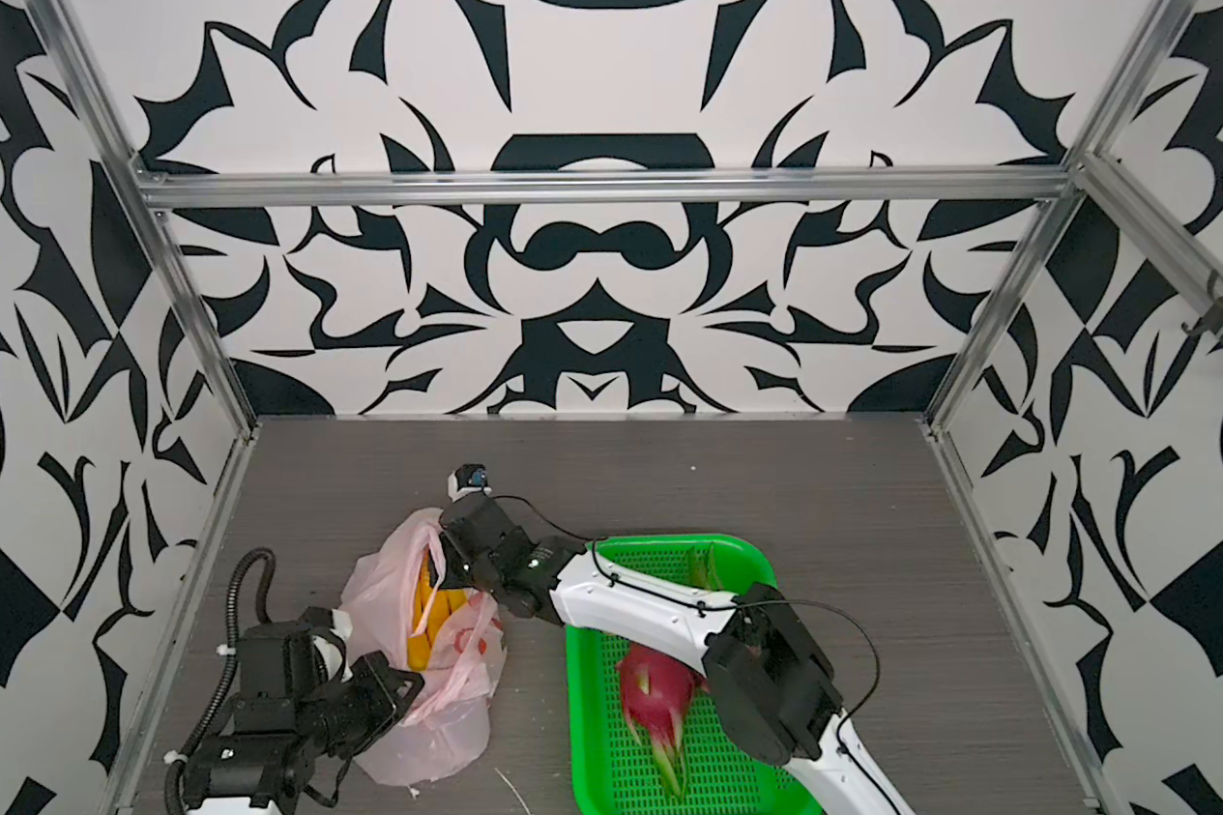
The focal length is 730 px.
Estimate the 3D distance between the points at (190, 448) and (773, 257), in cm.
92.4
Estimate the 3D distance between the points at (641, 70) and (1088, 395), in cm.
69.6
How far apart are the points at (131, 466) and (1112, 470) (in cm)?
124.2
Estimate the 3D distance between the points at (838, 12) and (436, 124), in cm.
48.3
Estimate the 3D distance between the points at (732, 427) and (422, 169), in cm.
65.3
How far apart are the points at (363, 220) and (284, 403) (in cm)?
39.7
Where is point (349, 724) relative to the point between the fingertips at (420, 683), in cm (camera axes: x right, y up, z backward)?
-4.2, -0.6, 12.5
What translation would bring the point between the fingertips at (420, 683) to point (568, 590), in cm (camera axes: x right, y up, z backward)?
16.4, 11.8, 11.9
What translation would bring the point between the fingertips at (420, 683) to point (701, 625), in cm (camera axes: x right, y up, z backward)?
27.2, 10.0, 20.5
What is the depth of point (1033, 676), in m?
0.977
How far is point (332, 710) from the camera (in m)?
0.675
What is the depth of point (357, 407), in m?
1.280
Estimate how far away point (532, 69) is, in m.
0.871
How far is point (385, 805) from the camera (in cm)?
85.5
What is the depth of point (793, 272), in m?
1.081
